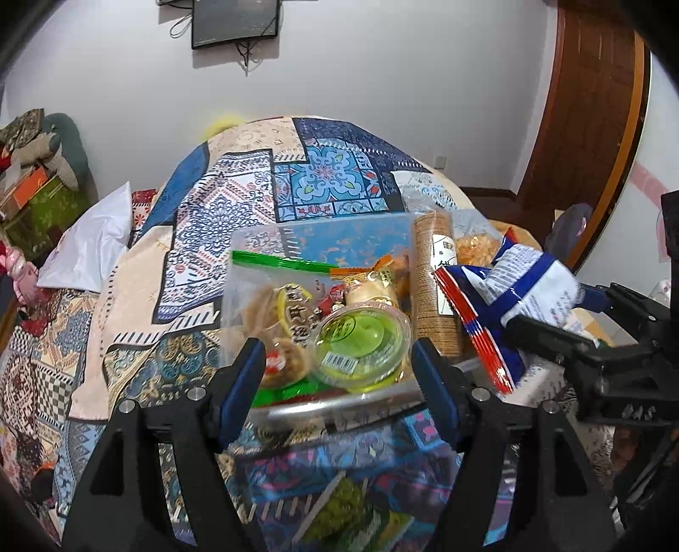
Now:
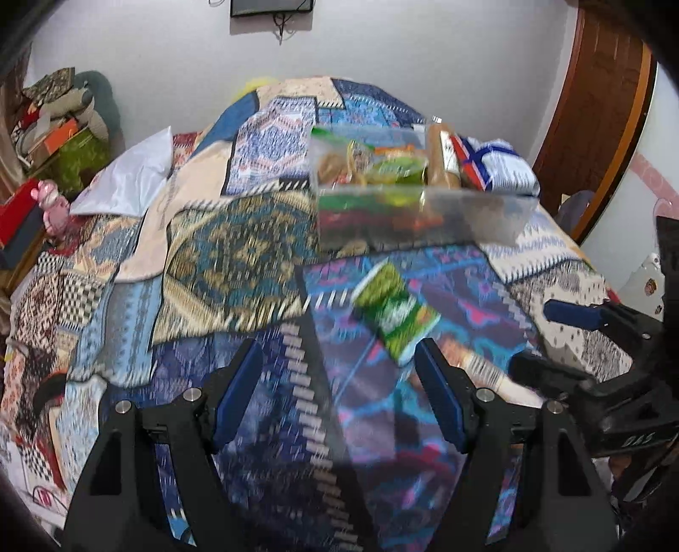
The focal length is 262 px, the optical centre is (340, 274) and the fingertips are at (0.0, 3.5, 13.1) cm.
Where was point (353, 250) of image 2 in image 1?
[305, 433]
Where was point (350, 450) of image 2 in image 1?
out of view
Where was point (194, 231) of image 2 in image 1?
[125, 384]
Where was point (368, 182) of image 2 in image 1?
[313, 365]
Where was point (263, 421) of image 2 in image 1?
out of view
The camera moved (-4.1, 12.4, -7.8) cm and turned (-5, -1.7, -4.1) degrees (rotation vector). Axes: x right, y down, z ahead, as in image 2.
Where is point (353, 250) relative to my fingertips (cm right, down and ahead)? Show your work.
In image 1: (305, 433)
Lens distortion: too large to triangulate
Depth by eye ≈ 25.4 cm
Right of the camera = (x - centre x) × depth / focal length = (353 - 340) × 25.4 / 262 = 1.3 cm
Down from the camera = (y - centre y) × depth / focal length = (250 - 274) × 25.4 / 262 = -2.3 cm
From the fingertips = (right, down, depth) - fingertips = (1.3, -2.3, 25.4) - (0.0, 3.5, 13.1) = (1.3, -5.8, 12.3) cm
Between the fingers? no
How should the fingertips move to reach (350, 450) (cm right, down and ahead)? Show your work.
In image 1: out of view, so can't triangulate
Depth by eye ≈ 13.9 cm
Right of the camera ≈ 0.7 cm
Down from the camera ≈ 11.2 cm
From the fingertips = (right, down, depth) - fingertips = (0.7, 11.2, 13.9) - (0.0, 3.5, 13.1) = (0.7, 7.7, 0.8) cm
Between the fingers? no
